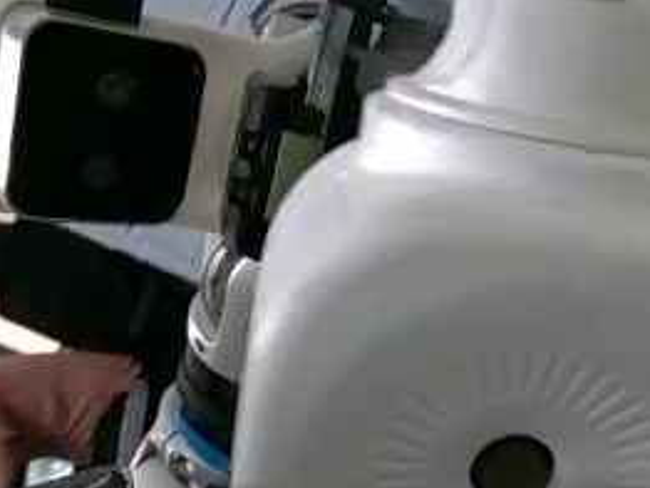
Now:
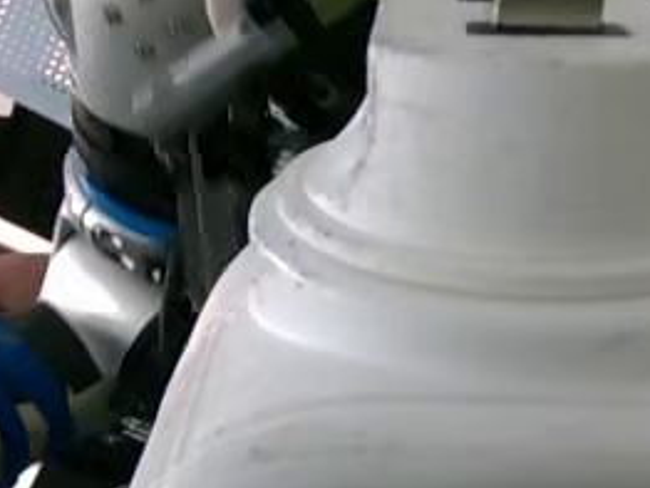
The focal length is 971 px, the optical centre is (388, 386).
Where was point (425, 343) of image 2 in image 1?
moved
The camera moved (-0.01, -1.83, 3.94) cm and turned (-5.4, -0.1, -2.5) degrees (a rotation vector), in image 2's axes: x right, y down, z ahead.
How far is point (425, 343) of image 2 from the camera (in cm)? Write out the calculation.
Same point in image 1: it moved, so can't triangulate
Depth by eye: about 6.0 cm
